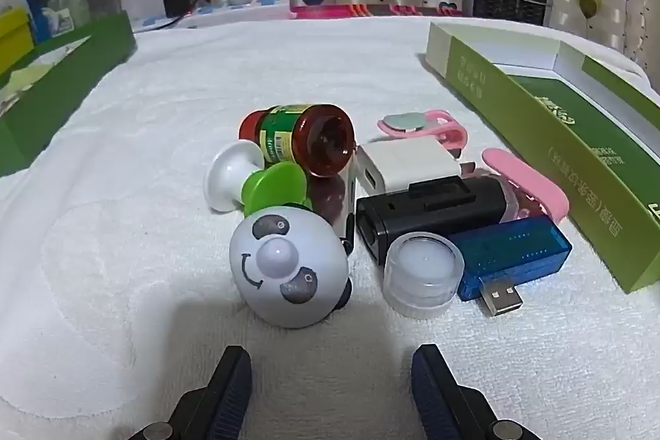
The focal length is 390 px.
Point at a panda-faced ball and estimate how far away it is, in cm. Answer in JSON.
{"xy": [289, 266], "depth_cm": 12.7}
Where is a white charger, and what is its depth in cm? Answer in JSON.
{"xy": [403, 166], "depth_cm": 16.4}
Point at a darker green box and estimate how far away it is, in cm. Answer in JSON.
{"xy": [11, 121], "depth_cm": 18.2}
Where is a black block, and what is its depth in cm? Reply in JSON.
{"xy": [428, 211], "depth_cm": 14.4}
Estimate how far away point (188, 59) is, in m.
0.308
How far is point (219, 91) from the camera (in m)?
0.259
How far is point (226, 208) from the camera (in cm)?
16.9
